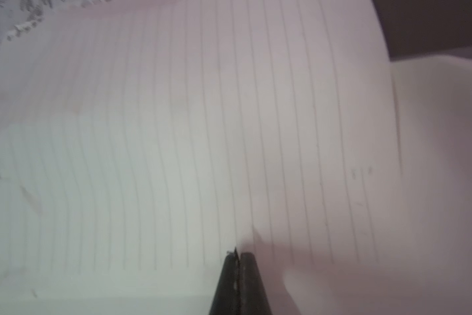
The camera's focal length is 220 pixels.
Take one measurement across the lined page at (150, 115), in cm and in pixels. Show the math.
True size ≈ 14.9 cm
Edges: (137, 10), (173, 293)
Size in pixels = √((173 − 137)² + (293 − 10)²) = 285 px
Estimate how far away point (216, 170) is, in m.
0.103
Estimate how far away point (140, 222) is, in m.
0.106
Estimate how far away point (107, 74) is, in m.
0.116
